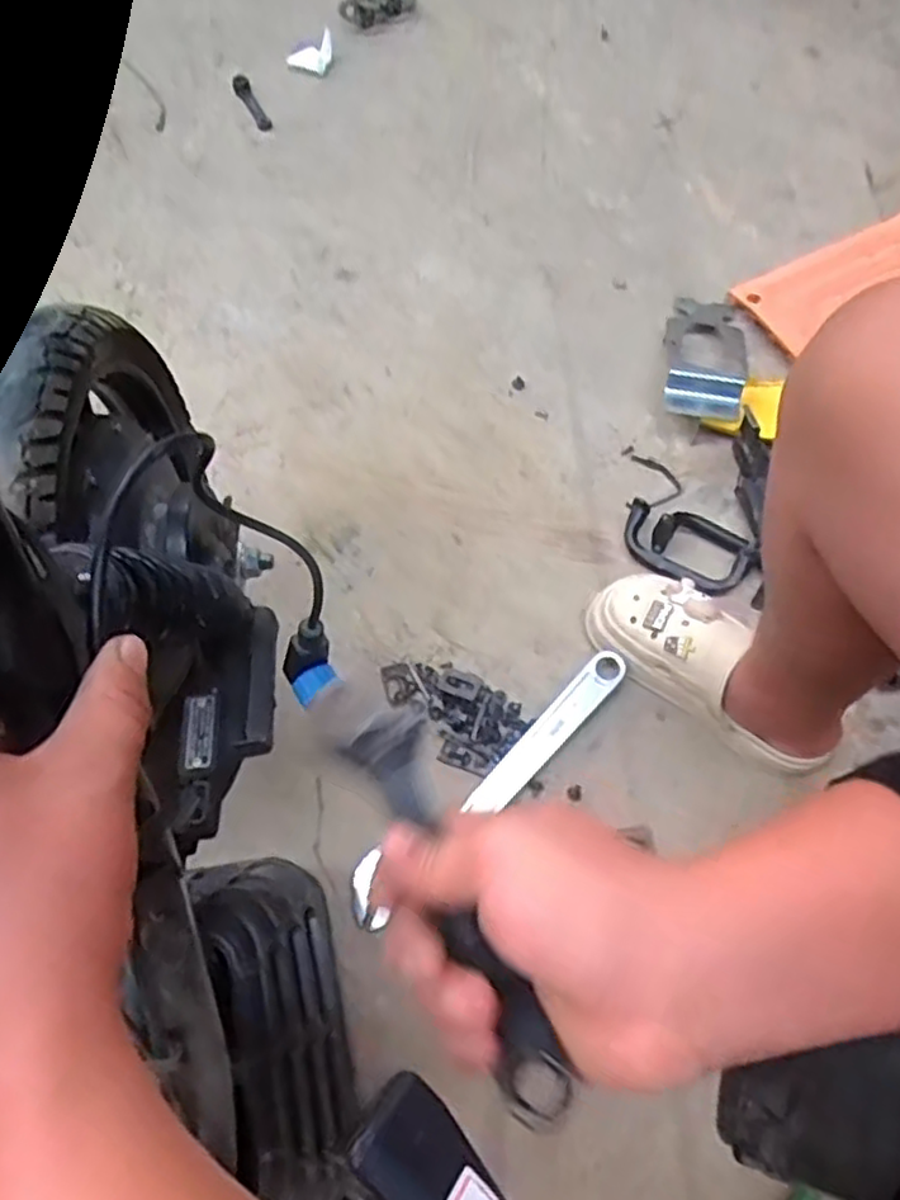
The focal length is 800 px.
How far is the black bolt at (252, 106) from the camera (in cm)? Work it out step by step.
Edge pixels: (235, 75), (267, 132)
Actual size ≈ 10.3 cm
Size in the image = √((267 − 235)² + (132 − 75)²) = 65 px
Depth = focal length × actual size / size in the image = 800 × 10.3 / 65 = 126.8 cm
